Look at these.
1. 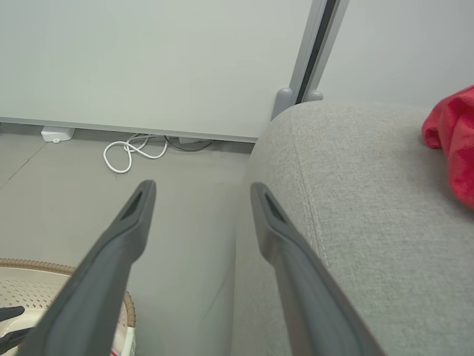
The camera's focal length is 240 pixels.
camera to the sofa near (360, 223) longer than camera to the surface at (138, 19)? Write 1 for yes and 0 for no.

0

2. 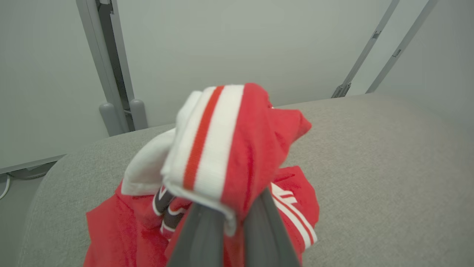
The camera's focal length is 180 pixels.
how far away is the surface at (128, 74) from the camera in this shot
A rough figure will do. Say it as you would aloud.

Forty-seven centimetres.

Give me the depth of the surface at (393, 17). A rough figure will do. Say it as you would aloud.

Sixty-six centimetres.

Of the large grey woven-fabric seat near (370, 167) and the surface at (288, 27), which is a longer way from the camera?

The surface at (288, 27).

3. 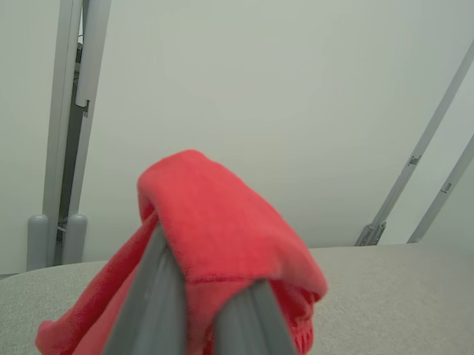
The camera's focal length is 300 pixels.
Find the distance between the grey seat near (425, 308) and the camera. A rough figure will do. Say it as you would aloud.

Fifty centimetres.

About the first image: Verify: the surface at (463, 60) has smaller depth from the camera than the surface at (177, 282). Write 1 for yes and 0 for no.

0

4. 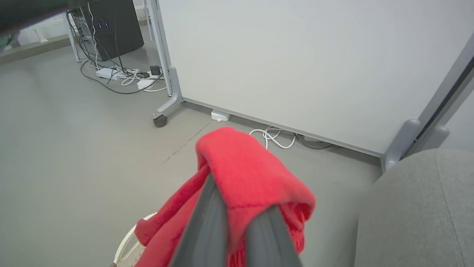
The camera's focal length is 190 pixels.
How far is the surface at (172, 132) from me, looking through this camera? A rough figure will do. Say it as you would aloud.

Eighty-seven centimetres.

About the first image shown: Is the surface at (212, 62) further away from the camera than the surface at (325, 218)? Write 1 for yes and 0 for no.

1

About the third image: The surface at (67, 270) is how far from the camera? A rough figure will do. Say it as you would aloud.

Thirty-nine centimetres.

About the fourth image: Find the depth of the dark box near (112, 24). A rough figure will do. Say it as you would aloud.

One hundred fifty-two centimetres.

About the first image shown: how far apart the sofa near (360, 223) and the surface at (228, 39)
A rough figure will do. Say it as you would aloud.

Fifty-one centimetres.

